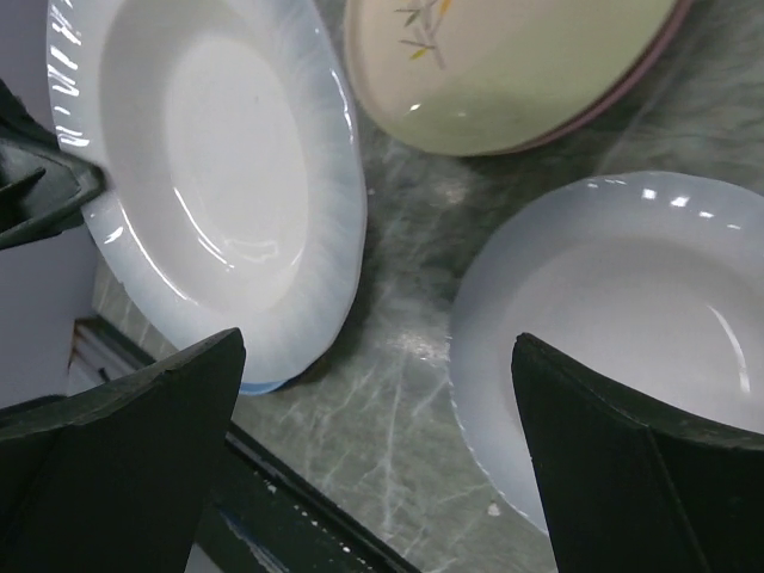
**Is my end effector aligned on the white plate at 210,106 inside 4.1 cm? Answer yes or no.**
no

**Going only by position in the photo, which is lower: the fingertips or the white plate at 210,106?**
the fingertips

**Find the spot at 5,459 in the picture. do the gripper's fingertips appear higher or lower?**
higher

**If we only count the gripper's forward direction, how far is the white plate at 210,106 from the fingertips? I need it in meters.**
0.122

